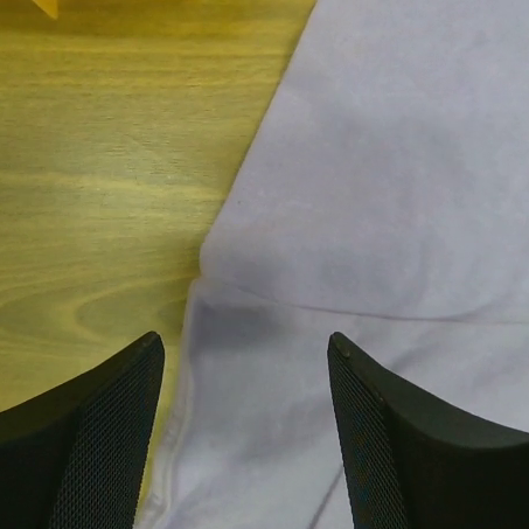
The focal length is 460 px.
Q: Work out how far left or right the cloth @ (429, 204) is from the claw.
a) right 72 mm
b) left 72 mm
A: a) right 72 mm
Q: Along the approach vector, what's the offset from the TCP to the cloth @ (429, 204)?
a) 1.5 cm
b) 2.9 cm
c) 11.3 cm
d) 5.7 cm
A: d) 5.7 cm
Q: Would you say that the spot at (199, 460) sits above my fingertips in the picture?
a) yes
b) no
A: b) no
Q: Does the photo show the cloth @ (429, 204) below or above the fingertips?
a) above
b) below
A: a) above
